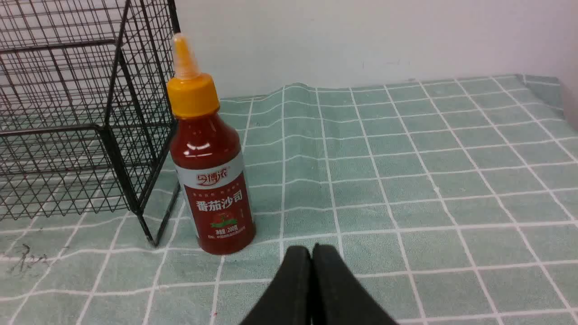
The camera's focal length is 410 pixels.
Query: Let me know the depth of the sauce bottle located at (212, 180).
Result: Seen from the camera, the sauce bottle located at (212, 180) lies at a depth of 11.6 in.
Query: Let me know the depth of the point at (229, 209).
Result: Seen from the camera, the point at (229, 209) lies at a depth of 12.3 in.
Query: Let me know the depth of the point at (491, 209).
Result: Seen from the camera, the point at (491, 209) lies at a depth of 14.2 in.
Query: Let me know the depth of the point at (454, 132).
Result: Seen from the camera, the point at (454, 132) lies at a depth of 18.6 in.
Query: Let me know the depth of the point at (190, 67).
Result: Seen from the camera, the point at (190, 67) lies at a depth of 10.7 in.
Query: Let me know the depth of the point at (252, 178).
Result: Seen from the camera, the point at (252, 178) lies at a depth of 16.6 in.
